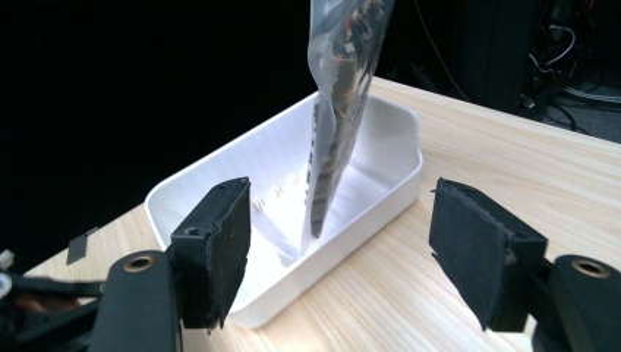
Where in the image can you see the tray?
(205, 172)
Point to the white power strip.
no white power strip visible
